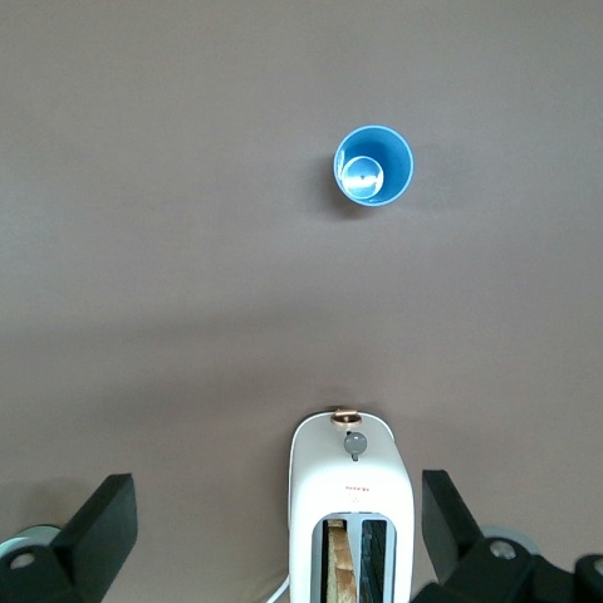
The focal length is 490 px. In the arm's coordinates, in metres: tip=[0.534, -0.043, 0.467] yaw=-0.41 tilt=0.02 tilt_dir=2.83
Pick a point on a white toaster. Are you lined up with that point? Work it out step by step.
White toaster: pixel (352, 503)
Where the gripper would land: (305, 306)
Gap right in the image ≈ 0.049 m
Gap up in the image ≈ -0.191 m
Image right, in the arm's axes = (cos(yaw), sin(yaw)) = (cos(-0.41), sin(-0.41)) = (0.917, -0.399)
Image up, in the arm's axes = (-sin(yaw), cos(yaw)) = (0.399, 0.917)
Move = gap right × image right + gap up × image up = 0.049 × (0.917, -0.399) + (-0.191) × (0.399, 0.917) = (-0.031, -0.195) m
New position = tip + move = (0.534, -0.043) + (-0.031, -0.195) = (0.503, -0.238) m
Distance to move = √((-0.031)² + (-0.195)²) = 0.197 m
Lined up (within 0.02 m)? 0.197 ≥ 0.02, so no
